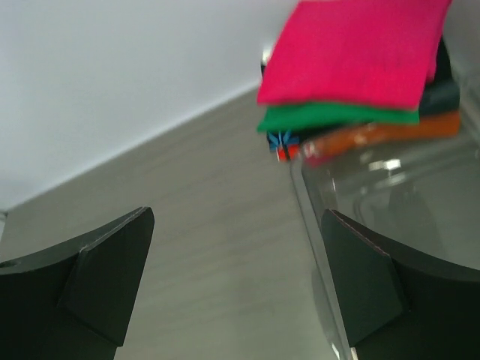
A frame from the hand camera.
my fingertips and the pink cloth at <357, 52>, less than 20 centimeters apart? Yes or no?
no

